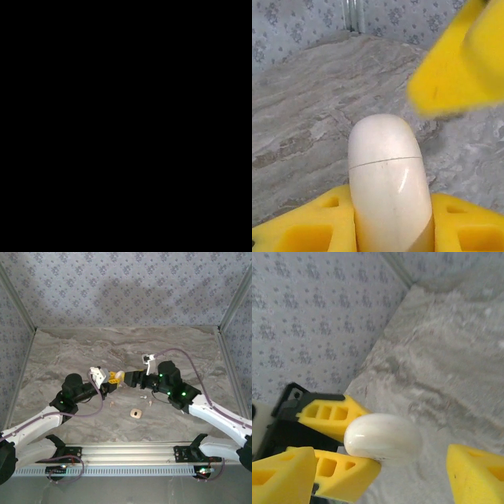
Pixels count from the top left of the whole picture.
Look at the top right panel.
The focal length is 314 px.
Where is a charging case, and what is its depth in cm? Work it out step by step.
Pixel: (389, 196)
Edges: (353, 204), (430, 194)
Apparent span = sqrt((430 - 353)**2 + (204 - 194)**2) = 78 px
Physical span ~ 1.9 cm
Distance from the camera = focal length * physical span / apparent span = 314 * 1.9 / 78 = 7.6 cm
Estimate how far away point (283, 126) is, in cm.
50.4
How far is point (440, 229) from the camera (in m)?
0.07
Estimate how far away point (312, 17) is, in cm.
78.3
